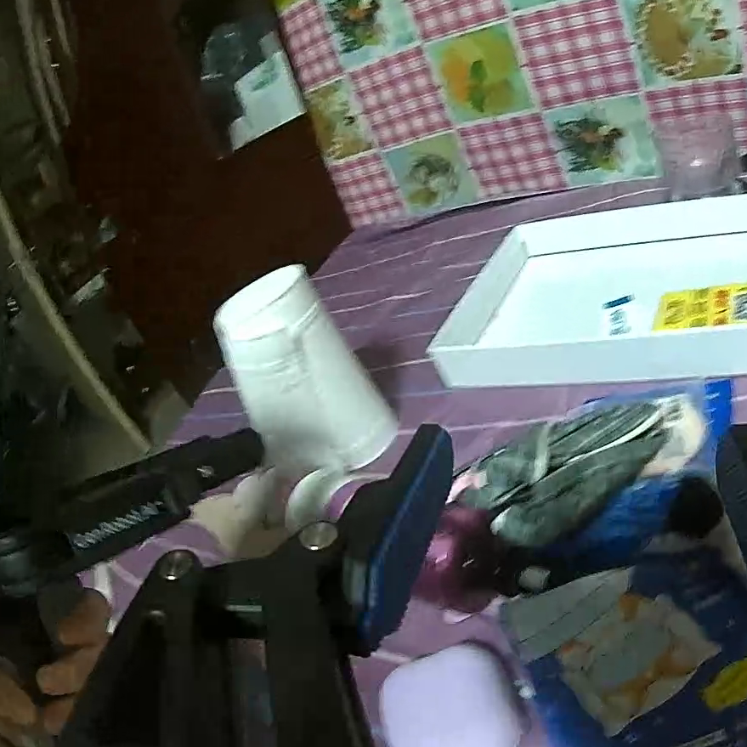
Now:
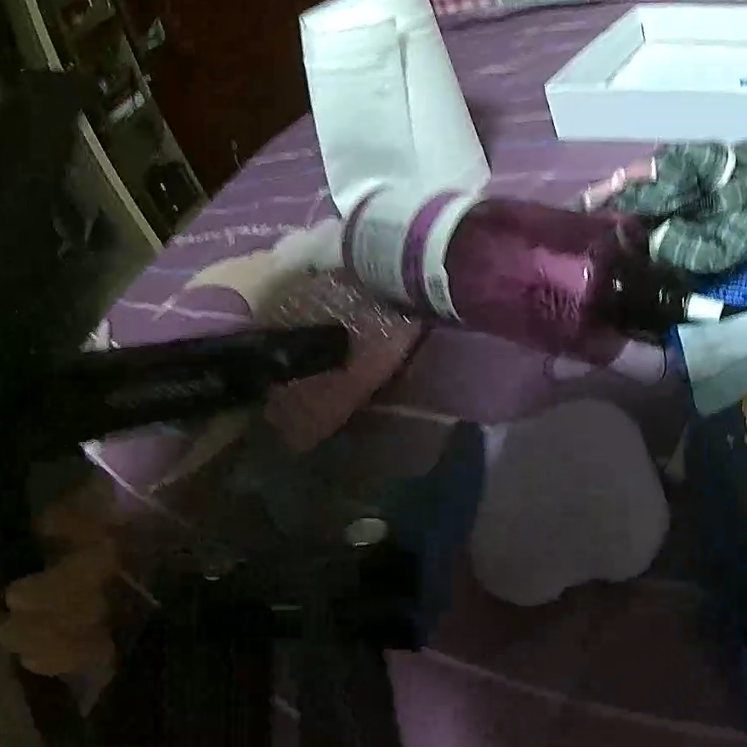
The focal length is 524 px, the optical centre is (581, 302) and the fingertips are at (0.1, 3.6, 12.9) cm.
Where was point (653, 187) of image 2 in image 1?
[485, 490]
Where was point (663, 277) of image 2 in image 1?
[505, 554]
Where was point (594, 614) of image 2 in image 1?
out of view
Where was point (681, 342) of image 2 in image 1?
[508, 612]
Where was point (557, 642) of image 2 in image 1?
out of view
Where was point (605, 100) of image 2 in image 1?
[480, 356]
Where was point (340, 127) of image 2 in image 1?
[264, 414]
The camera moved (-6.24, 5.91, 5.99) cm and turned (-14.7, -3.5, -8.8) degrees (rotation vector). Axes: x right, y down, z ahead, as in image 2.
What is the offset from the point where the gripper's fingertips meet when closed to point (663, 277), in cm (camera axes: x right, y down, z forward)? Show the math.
Same point in image 1: (505, 554)
Lens distortion: too large to triangulate
Depth by eye ≈ 17.8 cm
Right of the camera = (x - centre x) · depth / focal length = (663 - 581) · 17.8 / 524 = 2.8 cm
Down from the camera = (y - centre y) · depth / focal length = (277 - 302) · 17.8 / 524 = -0.8 cm
Offset = (right, down, depth) - fingertips = (2.8, -0.8, 17.8) - (0.1, 3.6, 12.9) = (2.7, -4.4, 4.9) cm
Is that point where the fingertips would close? no
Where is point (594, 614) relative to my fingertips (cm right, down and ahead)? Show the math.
Same point in image 1: out of view, so can't triangulate
Depth by eye ≈ 13.5 cm
Right of the camera ≈ 0.4 cm
Down from the camera ≈ 9.3 cm
Offset = (right, down, depth) - fingertips = (0.4, 9.3, 13.5) - (0.1, 3.6, 12.9) = (0.3, 5.7, 0.6) cm
Is that point where the fingertips would close? no
